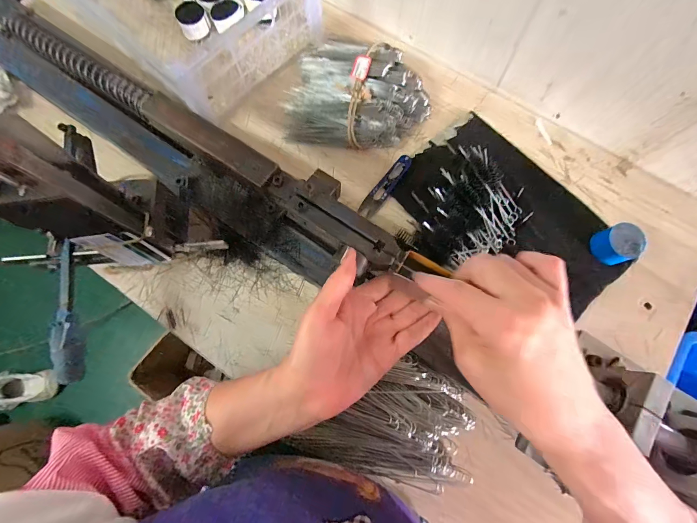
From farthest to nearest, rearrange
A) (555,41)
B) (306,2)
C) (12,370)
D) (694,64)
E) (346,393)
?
(12,370)
(306,2)
(555,41)
(694,64)
(346,393)

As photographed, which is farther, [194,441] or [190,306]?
[190,306]

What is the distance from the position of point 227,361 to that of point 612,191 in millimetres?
618

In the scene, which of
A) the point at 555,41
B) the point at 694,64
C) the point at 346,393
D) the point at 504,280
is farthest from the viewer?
the point at 555,41

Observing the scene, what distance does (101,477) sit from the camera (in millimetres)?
232

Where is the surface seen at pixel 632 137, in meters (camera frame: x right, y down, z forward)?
(0.413, -0.181, 0.458)

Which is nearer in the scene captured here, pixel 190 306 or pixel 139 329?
pixel 190 306

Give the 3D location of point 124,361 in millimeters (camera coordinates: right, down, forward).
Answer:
(-854, 381, 1197)

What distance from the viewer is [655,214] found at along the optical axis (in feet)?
1.531

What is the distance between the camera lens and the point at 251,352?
421mm

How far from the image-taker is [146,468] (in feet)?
0.809

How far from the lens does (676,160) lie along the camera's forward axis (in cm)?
45.0

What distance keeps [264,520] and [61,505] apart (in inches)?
5.32

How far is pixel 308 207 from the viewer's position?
291mm

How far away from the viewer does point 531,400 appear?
0.177 meters

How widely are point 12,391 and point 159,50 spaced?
45.23 inches

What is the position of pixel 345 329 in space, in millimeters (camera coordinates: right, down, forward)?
(-2, 55, 256)

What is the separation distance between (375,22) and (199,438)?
0.641 metres

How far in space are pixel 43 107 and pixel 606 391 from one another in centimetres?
81.1

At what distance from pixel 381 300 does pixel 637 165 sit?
49.7 centimetres

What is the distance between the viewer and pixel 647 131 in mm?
438

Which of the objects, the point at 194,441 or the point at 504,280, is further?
the point at 194,441

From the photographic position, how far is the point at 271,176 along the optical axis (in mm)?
306
